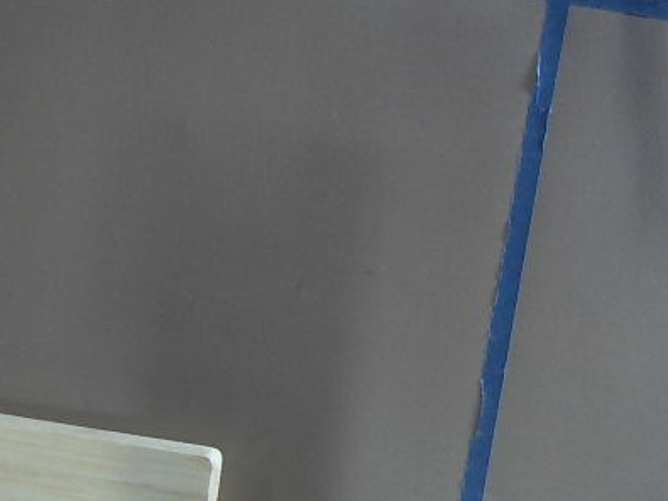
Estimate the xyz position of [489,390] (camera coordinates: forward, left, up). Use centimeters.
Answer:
(35.1, -7.1, -6.4)

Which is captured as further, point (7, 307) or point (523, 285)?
point (7, 307)

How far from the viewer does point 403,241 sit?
356 mm

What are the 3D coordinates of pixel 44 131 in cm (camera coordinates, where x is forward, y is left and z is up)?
(37.6, 13.2, 5.5)

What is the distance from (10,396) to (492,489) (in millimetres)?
226

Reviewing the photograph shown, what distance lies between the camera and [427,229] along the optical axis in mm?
355

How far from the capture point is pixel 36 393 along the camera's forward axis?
1.231ft

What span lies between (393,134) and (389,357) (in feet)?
0.34

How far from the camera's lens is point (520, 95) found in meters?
0.35

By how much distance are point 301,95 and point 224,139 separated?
4.1 centimetres

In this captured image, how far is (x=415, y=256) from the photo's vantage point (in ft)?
1.17

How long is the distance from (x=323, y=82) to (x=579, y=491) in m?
0.22

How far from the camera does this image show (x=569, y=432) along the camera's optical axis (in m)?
0.35

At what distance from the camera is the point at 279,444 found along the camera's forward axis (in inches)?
14.25

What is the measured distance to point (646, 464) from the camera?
1.125ft

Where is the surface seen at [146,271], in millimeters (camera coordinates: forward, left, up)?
(370, 85, -10)

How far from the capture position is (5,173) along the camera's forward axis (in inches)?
14.87

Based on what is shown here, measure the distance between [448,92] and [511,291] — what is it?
0.10 metres

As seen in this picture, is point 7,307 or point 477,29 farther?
point 7,307

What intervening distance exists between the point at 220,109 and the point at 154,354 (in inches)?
4.59
